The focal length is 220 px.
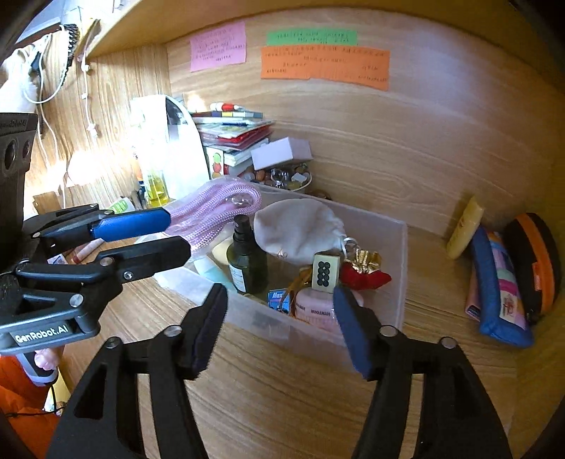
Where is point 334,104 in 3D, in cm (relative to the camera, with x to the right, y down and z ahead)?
(8.4, -19.9, 28.4)

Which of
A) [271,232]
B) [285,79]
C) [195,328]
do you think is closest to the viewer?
[195,328]

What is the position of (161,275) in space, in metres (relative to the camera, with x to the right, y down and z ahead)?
(-0.140, 0.049, 0.229)

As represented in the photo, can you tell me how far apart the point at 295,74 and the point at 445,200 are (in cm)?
31.3

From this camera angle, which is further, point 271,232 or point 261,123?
point 261,123

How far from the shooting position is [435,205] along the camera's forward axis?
28.9cm

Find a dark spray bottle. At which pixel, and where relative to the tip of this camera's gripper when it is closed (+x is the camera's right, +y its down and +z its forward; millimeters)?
(245,261), offset (-34, -10, 81)

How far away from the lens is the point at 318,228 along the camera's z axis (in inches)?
7.87

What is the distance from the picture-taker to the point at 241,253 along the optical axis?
0.695 feet

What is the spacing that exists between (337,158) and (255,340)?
11.57 inches

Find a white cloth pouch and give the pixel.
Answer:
(300,226)

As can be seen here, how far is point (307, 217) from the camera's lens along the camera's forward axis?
0.644 ft

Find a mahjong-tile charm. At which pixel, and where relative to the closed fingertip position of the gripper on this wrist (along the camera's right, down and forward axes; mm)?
(326, 272), offset (40, -3, 61)

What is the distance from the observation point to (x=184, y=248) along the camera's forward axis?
0.112 meters

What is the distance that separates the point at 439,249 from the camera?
288 millimetres

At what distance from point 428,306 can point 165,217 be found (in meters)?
0.296

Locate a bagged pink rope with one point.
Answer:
(219, 208)

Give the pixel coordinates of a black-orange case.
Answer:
[536,261]

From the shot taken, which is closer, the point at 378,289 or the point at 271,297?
the point at 271,297

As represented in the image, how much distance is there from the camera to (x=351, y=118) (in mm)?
286

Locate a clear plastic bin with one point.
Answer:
(397, 282)

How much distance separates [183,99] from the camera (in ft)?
1.315

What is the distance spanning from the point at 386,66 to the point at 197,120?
0.318 m
